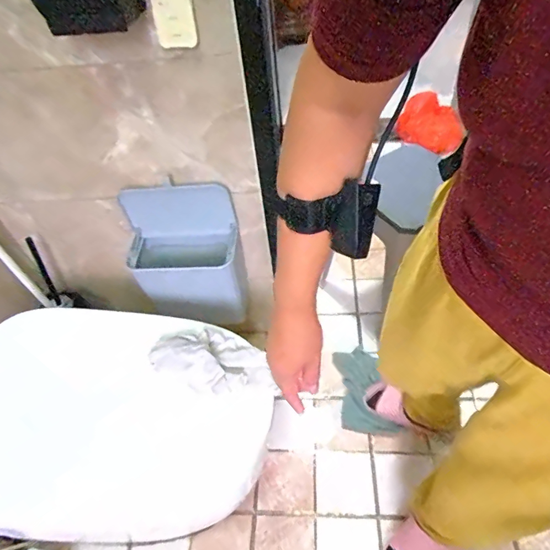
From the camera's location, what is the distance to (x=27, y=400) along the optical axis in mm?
820

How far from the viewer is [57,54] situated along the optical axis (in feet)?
2.36

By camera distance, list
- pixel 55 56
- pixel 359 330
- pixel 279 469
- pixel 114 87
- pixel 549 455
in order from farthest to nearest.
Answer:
1. pixel 359 330
2. pixel 279 469
3. pixel 114 87
4. pixel 55 56
5. pixel 549 455

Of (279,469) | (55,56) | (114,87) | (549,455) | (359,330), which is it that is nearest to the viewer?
(549,455)

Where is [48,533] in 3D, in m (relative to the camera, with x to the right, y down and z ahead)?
(-0.430, 0.491, 0.784)

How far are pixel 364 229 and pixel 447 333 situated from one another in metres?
0.13

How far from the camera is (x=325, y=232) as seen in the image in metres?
0.41

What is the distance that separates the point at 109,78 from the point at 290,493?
102.4cm

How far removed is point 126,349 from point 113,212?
348mm

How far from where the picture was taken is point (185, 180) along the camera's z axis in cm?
93.5

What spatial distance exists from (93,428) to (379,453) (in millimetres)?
701

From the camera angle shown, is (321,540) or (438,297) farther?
(321,540)

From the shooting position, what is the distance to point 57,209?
0.98 m

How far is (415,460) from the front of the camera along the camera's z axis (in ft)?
3.45

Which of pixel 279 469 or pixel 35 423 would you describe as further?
pixel 279 469

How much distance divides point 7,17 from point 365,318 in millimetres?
1156

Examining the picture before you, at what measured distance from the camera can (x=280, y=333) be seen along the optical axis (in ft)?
1.59

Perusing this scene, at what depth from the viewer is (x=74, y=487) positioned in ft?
2.70

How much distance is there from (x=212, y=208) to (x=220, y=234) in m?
0.07

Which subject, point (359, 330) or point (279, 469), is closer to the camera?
point (279, 469)

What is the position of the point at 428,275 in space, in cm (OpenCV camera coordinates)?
(15.4, 0.1, 41.4)

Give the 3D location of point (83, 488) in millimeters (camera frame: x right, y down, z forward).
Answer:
(-384, 428, 827)

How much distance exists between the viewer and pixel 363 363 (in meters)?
1.24
